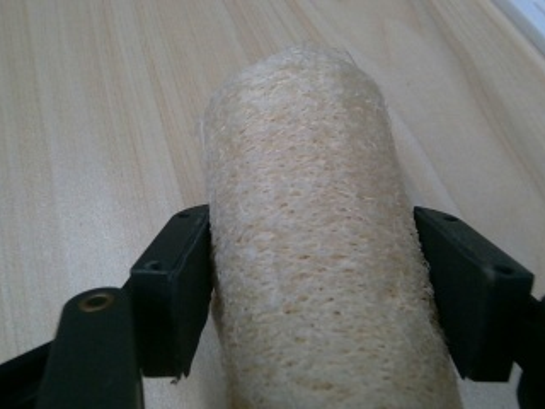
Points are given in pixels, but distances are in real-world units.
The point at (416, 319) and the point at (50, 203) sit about 119 millimetres from each other.
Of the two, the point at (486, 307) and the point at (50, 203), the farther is the point at (50, 203).
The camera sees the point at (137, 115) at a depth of 139 millimetres.
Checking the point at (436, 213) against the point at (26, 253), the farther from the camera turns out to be the point at (26, 253).
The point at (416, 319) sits 68 millimetres from the camera.
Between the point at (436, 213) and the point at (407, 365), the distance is 38 millimetres.
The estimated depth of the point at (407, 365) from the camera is 62 millimetres.
